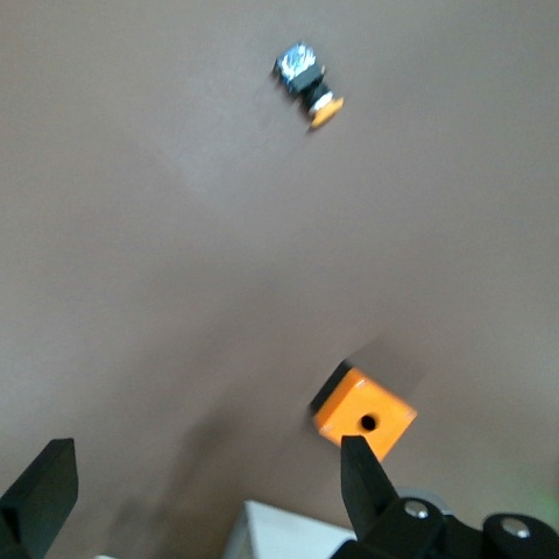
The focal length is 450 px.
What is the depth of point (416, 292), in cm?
52.4
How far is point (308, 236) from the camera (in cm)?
50.7
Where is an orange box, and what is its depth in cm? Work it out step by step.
Pixel: (353, 404)
Opposite edges: (321, 389), (396, 441)
Span in pixels = sqrt((396 - 321)**2 + (441 - 389)**2) = 91 px
Actual span ~ 10.0 cm
Depth = focal length * actual span / span in pixels = 450 * 10.0 / 91 = 49.5 cm
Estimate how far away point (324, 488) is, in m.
0.56
